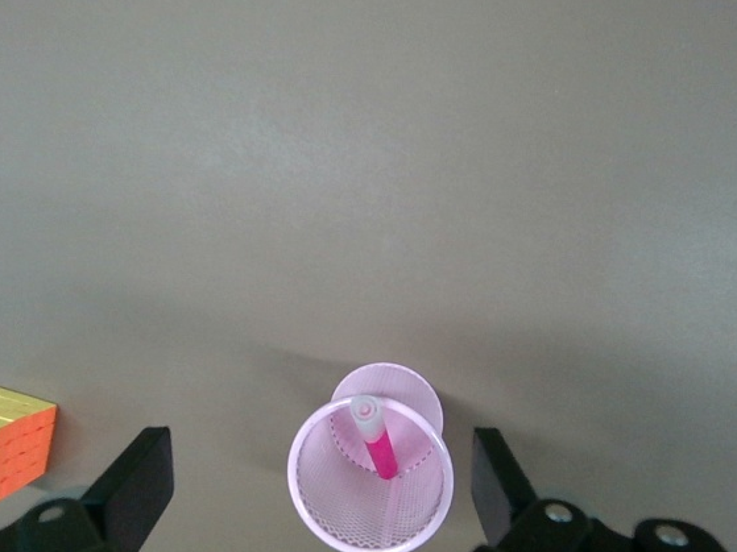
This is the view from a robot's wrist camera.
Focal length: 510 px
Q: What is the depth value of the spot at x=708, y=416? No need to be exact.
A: 0.35 m
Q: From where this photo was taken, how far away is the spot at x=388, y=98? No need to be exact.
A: 0.36 m
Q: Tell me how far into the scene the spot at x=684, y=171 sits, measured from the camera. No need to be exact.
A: 0.34 m
